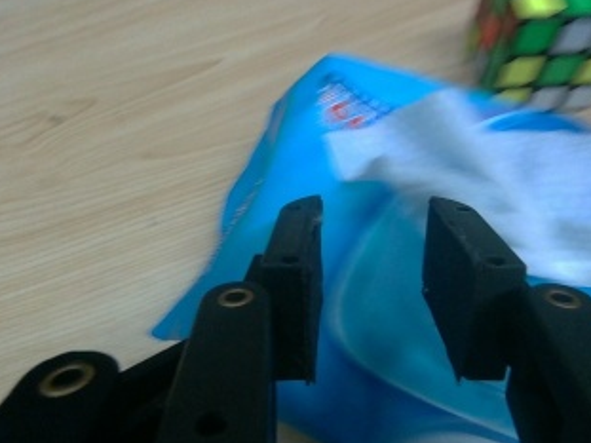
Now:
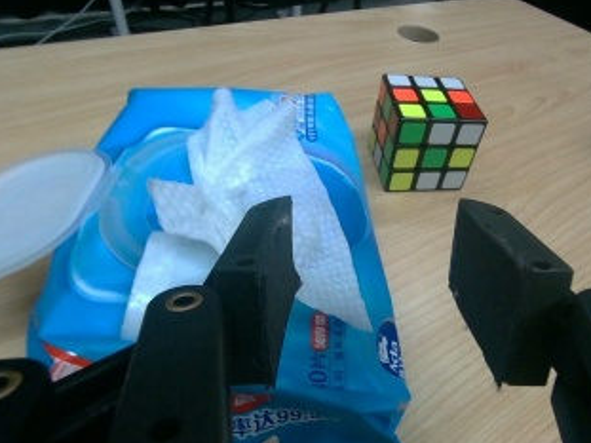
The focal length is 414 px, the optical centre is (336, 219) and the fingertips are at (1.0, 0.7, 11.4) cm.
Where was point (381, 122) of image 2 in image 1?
[491, 16]
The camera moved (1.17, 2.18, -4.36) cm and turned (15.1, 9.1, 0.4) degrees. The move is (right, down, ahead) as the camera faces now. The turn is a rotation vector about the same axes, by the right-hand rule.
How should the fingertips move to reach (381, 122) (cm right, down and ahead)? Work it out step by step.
In image 1: (491, 16)
Lens distortion: small
With the camera's turn undone = (491, 16) rotated by (-15.1, -9.1, -0.4) degrees = (409, 143)
Disparity in x = 409 − 381 = 28 px
Pixels from centre = 409 − 336 = 73 px
Depth = (focal length × move right − pixels from centre × move ahead) ÷ disparity = (414 × 1.17 − 73 × (-4.36)) ÷ 28 = (484.38 − (-318.28)) ÷ 28 = 802.66 ÷ 28 = 28.7 cm
Right of the camera = (x − centre x) × depth ÷ focal length = (381 − 336) × 28.7 ÷ 414 = 3.1 cm
Down from the camera = (y − centre y) × depth ÷ focal length = (122 − 219) × 28.7 ÷ 414 = -6.7 cm
Offset = (right, down, depth) − fingertips = (3.1, -6.7, 28.7) − (1.0, 0.7, 11.4) = (2.1, -7.4, 17.3) cm
Between the fingers? no
